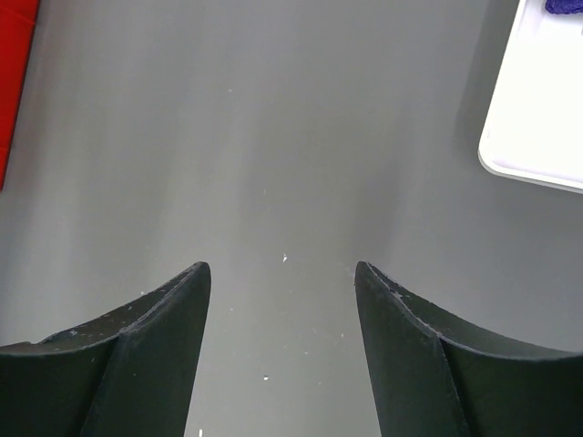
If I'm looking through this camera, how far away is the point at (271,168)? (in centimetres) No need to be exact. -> Approximately 31 cm.
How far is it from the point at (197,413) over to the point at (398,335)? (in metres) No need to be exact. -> Roughly 0.30 m in a straight line.
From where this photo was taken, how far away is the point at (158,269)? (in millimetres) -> Roughly 346 mm from the viewpoint.
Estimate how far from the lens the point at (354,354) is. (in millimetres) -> It's about 282 mm away.
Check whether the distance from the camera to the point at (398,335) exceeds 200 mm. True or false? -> False.
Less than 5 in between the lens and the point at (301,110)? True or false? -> False.
